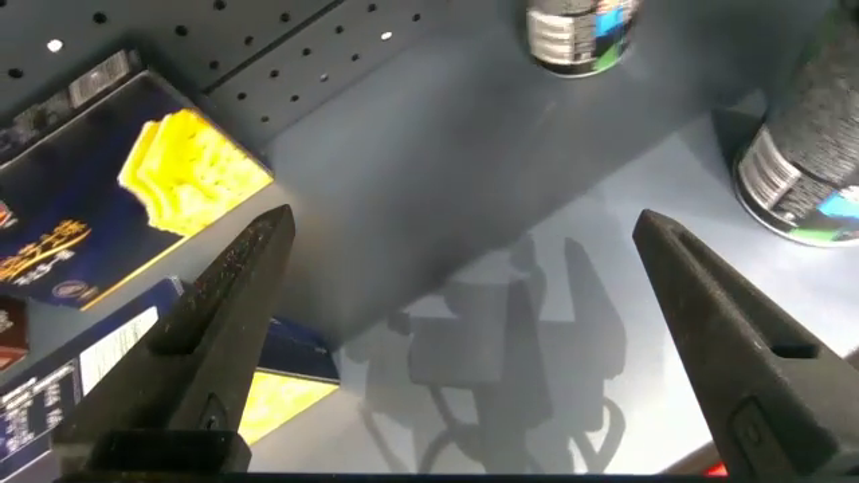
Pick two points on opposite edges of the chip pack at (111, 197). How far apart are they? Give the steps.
Physical span ≈ 10.7 cm
Edges: (44, 99), (154, 261)
Apparent span = √((154 - 44)² + (261 - 99)²) = 196 px
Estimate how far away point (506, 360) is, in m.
0.196
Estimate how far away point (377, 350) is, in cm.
21.0
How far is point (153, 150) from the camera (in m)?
0.216
